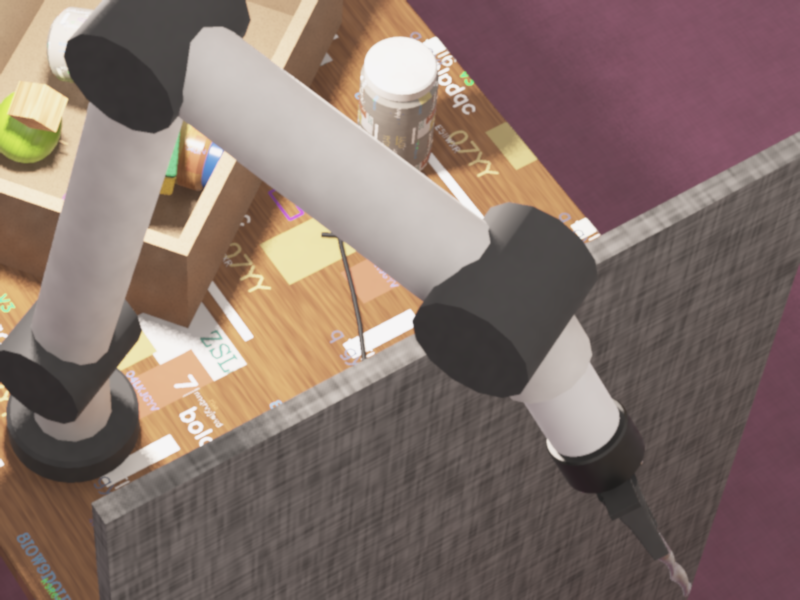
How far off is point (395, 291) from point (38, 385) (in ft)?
1.31

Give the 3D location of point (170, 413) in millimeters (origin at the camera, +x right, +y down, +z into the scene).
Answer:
(-209, 104, 2348)

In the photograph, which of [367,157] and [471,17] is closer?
[367,157]

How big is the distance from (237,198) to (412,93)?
0.19 meters

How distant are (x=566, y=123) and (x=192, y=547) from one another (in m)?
1.51

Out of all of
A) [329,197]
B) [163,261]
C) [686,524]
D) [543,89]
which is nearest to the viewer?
[329,197]

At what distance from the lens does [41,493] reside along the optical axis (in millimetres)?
2295

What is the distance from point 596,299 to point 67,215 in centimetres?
41.6

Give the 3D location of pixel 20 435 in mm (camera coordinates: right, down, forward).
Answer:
(-337, 120, 2286)

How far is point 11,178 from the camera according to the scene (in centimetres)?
247.9

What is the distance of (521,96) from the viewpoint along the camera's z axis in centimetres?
335.5

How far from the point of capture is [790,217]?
2115 mm

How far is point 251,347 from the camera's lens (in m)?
2.39

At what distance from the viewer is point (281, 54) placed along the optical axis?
95.80 inches

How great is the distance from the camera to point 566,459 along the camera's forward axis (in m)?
1.83

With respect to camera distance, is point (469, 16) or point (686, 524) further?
point (469, 16)

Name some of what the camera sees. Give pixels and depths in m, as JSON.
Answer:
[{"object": "block", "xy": [37, 106], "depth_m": 2.392}]

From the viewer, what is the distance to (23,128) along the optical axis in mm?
2436
